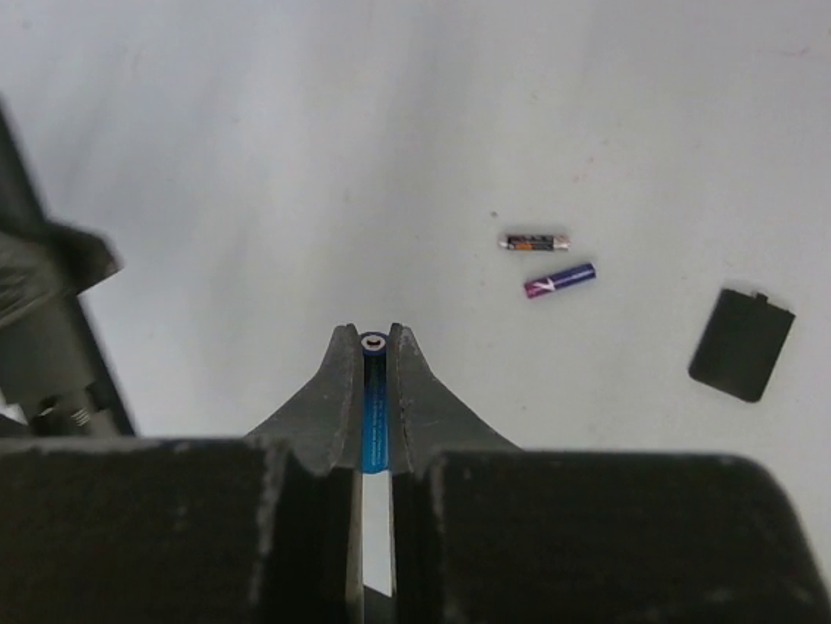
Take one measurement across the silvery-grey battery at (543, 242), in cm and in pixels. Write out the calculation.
Actual size: about 4.2 cm
Edges: (499, 242), (568, 242)
Apparent size = 568 - 499 = 69 px
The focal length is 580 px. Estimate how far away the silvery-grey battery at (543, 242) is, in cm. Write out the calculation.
Depth = focal length * actual size / apparent size = 580 * 4.2 / 69 = 35.3 cm
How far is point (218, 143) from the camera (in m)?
0.444
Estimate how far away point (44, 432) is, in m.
0.179
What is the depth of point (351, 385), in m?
0.104
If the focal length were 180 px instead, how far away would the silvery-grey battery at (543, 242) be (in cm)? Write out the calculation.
Depth = focal length * actual size / apparent size = 180 * 4.2 / 69 = 11.0 cm
